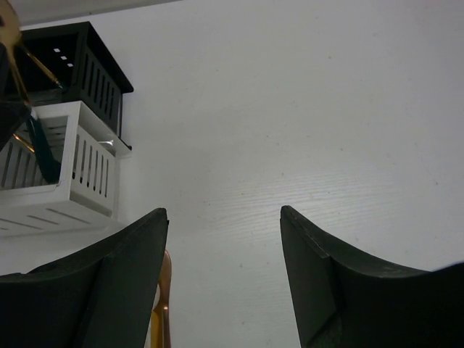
### Turning the photo upside down by spinning it 180 degrees, on which side would the black container @ (x=71, y=50) appear, right or left? Format: JSON
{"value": "right"}

### Would panning the wrist camera slightly right bring the black container @ (x=71, y=50) nearer the image centre? Format: JSON
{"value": "no"}

